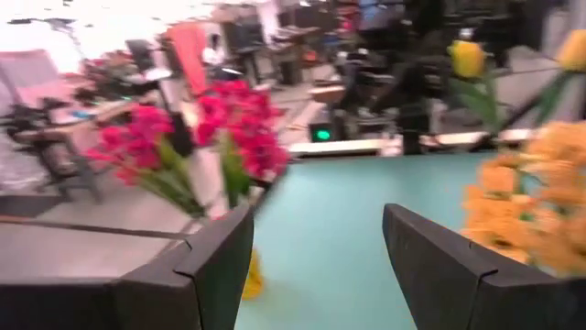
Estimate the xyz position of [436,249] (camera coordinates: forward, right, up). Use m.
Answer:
(0.073, 0.035, -0.020)

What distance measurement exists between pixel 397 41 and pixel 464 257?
1.253 feet

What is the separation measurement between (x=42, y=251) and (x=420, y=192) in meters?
3.312

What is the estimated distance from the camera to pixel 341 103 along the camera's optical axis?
44.3cm

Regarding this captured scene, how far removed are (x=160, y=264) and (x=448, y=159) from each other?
0.825m

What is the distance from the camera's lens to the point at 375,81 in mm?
427

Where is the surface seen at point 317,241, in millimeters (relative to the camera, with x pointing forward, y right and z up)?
(603, 45, -150)

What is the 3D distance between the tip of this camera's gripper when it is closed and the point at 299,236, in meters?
0.537

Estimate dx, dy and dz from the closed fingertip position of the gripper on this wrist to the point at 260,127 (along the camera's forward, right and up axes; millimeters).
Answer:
(210, -47, 62)

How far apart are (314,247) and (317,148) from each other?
475 millimetres

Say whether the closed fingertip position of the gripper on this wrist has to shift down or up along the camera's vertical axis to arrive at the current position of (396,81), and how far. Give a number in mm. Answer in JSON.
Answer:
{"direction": "up", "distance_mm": 131}

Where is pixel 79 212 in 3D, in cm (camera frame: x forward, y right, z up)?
(324.2, -238.5, -49.1)

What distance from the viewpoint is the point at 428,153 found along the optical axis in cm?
81.6

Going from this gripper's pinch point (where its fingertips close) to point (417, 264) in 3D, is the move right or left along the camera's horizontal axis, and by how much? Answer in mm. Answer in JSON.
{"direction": "right", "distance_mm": 24}

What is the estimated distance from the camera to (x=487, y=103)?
17.78 inches

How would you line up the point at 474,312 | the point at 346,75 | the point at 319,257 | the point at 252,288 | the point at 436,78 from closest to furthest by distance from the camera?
the point at 474,312 < the point at 436,78 < the point at 346,75 < the point at 252,288 < the point at 319,257

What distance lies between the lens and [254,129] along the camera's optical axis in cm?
31.4

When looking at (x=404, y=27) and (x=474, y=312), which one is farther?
(x=404, y=27)

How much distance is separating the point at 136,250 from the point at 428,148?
2346 millimetres

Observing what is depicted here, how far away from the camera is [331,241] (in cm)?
59.3

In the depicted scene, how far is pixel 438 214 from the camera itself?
1.952 feet

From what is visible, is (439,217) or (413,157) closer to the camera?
(439,217)

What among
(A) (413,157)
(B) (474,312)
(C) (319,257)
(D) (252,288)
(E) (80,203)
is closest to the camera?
(B) (474,312)

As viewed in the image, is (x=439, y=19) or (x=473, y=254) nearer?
(x=473, y=254)

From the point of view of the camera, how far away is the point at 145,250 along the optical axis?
232.5cm

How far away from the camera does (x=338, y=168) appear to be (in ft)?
2.825

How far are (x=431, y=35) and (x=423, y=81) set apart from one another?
0.079 metres
